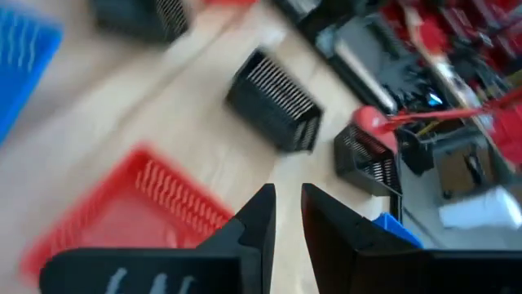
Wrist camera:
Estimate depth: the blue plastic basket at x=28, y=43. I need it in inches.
Looks like 8.8 inches.
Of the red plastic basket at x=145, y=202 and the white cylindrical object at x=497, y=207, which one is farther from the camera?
The white cylindrical object is farther.
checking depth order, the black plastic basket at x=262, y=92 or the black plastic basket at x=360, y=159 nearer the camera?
The black plastic basket at x=262, y=92 is closer to the camera.
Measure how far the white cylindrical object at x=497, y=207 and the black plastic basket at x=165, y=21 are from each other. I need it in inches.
Straight line: 130.6 inches.
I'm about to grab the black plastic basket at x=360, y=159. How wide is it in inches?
It measures about 6.5 inches.
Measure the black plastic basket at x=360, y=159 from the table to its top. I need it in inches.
It stands 1.8 inches high.
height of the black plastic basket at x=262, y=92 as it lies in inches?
It stands 2.1 inches high.
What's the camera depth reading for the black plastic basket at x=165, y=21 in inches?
Around 14.3 inches.
